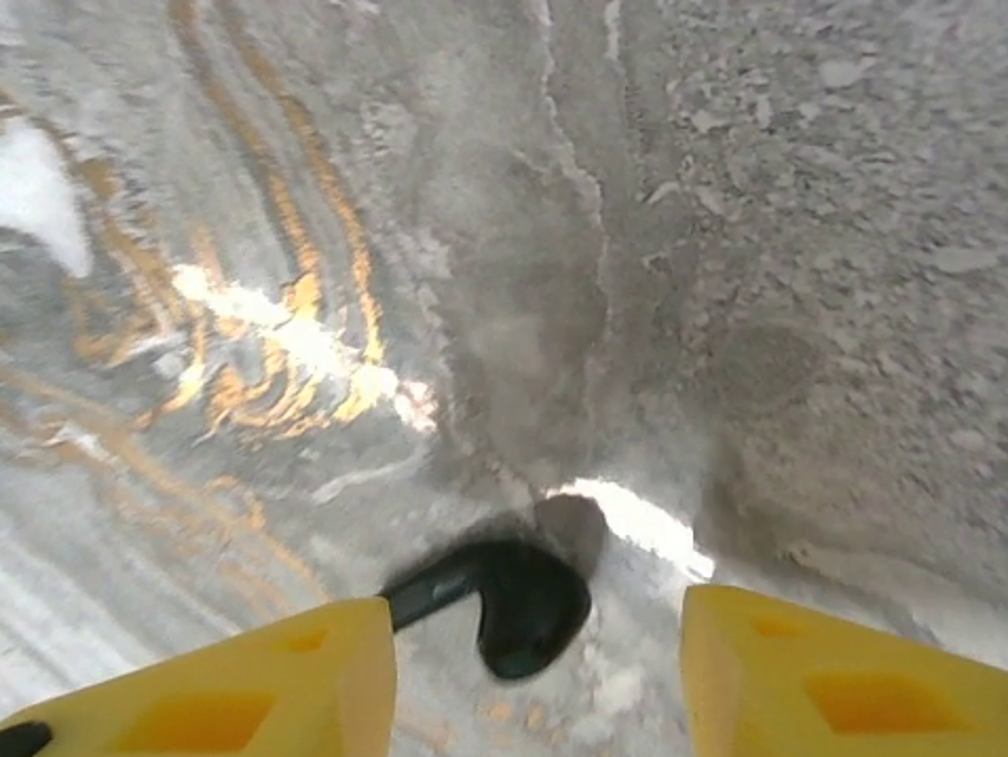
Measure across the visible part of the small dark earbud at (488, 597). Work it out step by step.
Real size ≈ 2.3 cm
Endpoints: (420, 565), (571, 637)
Size in pixels = √((571 − 420)² + (637 − 565)²) = 167 px
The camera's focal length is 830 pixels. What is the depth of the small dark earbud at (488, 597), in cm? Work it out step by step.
Depth = focal length × real size ÷ size in pixels = 830 × 2.3 ÷ 167 = 11.4 cm
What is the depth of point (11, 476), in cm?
12.8
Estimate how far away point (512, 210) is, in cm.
9.4
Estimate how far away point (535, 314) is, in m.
0.10
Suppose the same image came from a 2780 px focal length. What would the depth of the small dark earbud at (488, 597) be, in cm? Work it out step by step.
Depth = focal length × real size ÷ size in pixels = 2780 × 2.3 ÷ 167 = 38.3 cm
